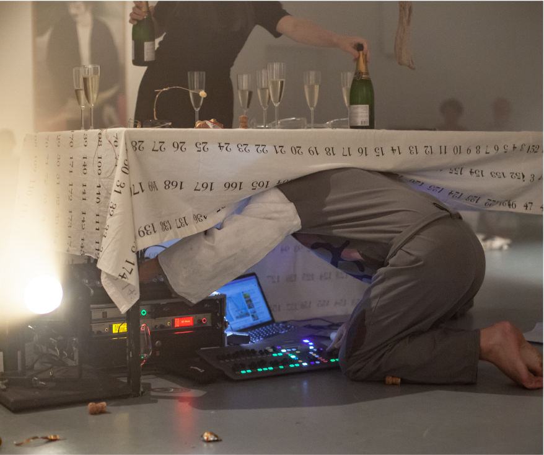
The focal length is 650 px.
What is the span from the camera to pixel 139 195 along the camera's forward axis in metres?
1.58

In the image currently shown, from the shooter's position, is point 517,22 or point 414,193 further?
point 517,22

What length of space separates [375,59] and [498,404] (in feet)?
5.99

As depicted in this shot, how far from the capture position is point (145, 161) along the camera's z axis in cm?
159

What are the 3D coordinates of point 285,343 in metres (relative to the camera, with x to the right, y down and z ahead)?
(0.05, 0.39, 2.20)

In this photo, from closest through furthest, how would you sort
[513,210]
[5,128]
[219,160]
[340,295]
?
1. [219,160]
2. [513,210]
3. [5,128]
4. [340,295]

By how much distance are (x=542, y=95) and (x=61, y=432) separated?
2939 millimetres

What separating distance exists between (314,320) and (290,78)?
1069 mm

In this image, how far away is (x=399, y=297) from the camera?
1.80 metres

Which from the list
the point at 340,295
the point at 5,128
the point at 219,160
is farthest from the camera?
the point at 340,295

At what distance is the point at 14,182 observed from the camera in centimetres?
248

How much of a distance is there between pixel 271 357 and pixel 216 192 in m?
0.60

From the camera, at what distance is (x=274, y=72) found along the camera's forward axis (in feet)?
7.30

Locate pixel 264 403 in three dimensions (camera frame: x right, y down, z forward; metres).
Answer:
(-0.02, 0.46, 1.70)

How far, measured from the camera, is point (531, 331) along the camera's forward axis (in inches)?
98.7

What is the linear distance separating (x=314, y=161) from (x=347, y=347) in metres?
0.56

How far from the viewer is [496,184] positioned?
2002 mm

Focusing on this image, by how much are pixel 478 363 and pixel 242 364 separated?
2.27 ft

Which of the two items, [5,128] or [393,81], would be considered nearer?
[5,128]

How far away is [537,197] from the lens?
2.05 metres

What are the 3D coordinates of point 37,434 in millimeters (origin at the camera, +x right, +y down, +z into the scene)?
(-534, 470, 1480)

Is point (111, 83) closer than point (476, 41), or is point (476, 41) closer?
point (111, 83)

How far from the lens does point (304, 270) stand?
291cm
